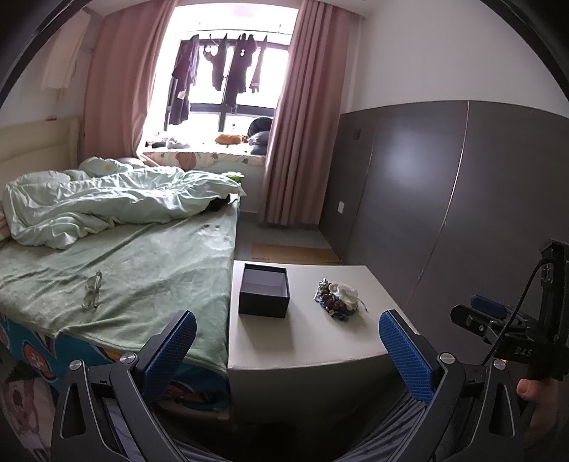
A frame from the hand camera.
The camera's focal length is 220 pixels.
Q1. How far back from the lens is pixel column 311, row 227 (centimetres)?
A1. 223.6

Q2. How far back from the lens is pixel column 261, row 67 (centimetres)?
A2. 174.0

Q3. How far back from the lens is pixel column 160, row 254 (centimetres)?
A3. 58.4

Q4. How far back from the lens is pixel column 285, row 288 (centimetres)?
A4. 47.8

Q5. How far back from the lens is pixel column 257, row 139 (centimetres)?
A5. 186.2

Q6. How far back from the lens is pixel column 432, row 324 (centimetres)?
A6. 73.1

